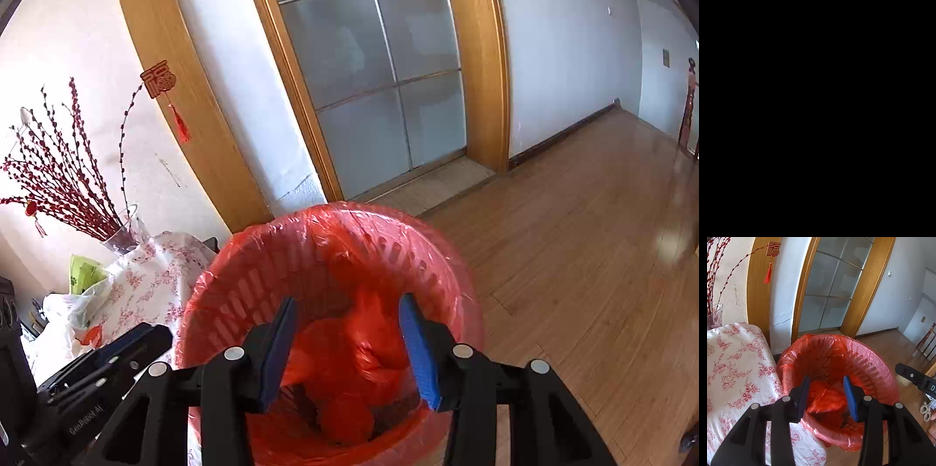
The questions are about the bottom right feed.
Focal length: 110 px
Input: How much further from the lens than the floral cloth at (736, 364) is the red plastic bag at (873, 371)?
Output: around 13.0cm
Input: Which one's nearer, pixel (820, 329) or pixel (791, 274)?
Output: pixel (791, 274)
Input: If I'm looking through this camera, how far away is pixel (870, 402)?
Output: around 7.0cm
Input: please estimate depth for pixel (783, 406)
Output: around 6.8cm
Input: Estimate depth: pixel (814, 291).
Output: around 107.8cm
Input: Depth to pixel (775, 368), please.
Output: around 20.6cm
